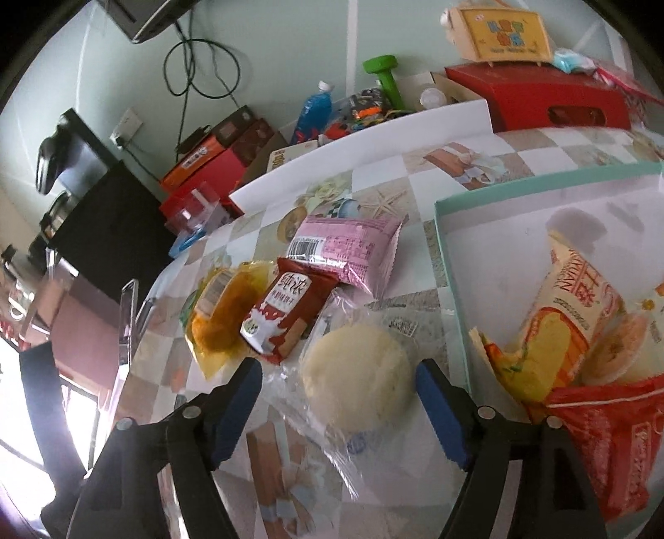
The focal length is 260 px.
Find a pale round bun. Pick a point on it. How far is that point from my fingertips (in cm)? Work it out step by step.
Where the fingertips would meet: pixel (338, 362), depth: about 12.9 cm
Pale round bun: pixel (356, 373), depth: about 12.0 cm
Forward = object depth - fingertip depth = 12.0 - 12.9 = -0.9 cm
Right of the fingertips: about 0.9 cm
Down from the fingertips: about 0.3 cm
Straight-line distance = sqrt(forward^2 + right^2 + down^2) = sqrt((-0.9)^2 + 0.9^2 + 0.3^2) = 1.3 cm
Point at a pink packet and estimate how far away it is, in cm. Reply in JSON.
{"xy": [356, 249], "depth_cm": 16.8}
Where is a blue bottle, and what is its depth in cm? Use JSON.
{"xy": [316, 111], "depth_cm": 44.1}
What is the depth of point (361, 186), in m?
0.253
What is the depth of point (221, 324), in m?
0.198
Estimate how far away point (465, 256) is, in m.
0.159
